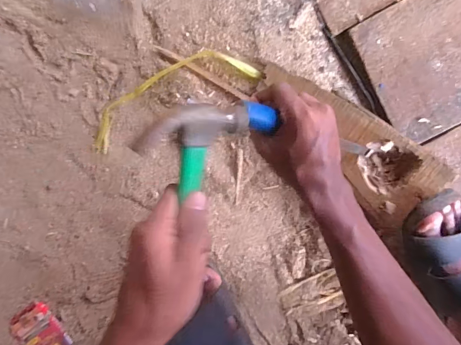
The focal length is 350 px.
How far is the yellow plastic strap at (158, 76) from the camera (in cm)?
51.6
